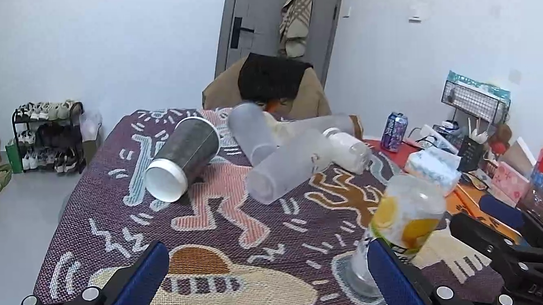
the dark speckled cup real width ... 0.066 m.
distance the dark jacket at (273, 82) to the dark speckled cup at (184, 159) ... 0.862 m.
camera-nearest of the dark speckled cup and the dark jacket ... The dark speckled cup.
